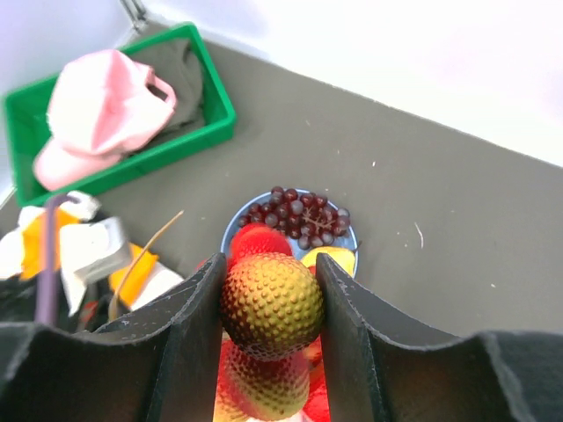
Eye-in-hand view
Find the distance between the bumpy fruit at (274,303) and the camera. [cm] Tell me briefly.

The depth is 11.0 centimeters.

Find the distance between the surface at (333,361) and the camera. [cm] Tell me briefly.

The depth is 10.0 centimeters.

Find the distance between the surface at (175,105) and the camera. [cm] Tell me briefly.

The depth is 56.7 centimeters.

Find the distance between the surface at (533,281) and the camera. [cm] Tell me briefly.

The depth is 48.5 centimeters.

